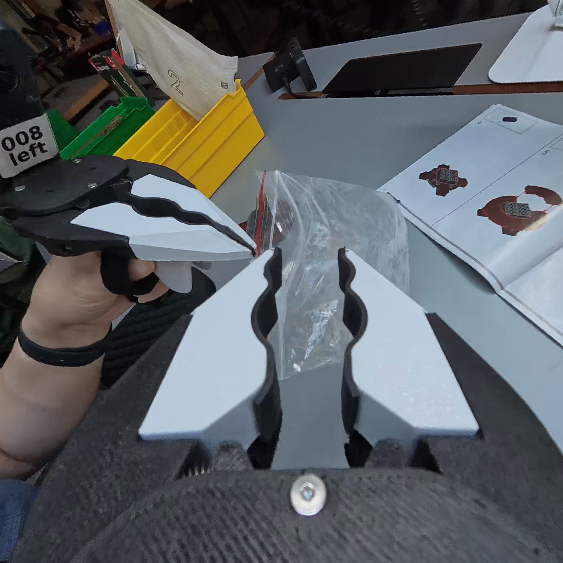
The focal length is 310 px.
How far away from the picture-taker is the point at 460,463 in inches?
2.16

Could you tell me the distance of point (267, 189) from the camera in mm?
184

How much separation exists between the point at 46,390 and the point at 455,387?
0.363 metres

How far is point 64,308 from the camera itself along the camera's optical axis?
0.243m

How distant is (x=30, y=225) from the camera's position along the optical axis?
190 millimetres

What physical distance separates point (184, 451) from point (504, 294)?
0.898 ft

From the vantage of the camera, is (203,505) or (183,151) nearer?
(203,505)

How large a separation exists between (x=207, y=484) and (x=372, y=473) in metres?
0.028

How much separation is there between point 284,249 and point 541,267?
22.4cm

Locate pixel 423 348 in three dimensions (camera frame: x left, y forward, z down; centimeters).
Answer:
(-3.8, 7.9, 1.8)

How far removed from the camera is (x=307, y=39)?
8.952ft

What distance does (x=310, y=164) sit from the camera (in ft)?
1.573

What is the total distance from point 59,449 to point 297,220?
38.4cm

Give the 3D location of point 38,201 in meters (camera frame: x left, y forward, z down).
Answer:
(0.139, 0.198, -0.047)

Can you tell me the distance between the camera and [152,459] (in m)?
0.062

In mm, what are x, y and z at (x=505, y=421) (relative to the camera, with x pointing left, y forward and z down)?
(-47, 60, 29)

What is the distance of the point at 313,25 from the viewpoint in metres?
2.187

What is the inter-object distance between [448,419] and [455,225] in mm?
285

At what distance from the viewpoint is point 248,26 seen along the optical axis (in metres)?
3.567
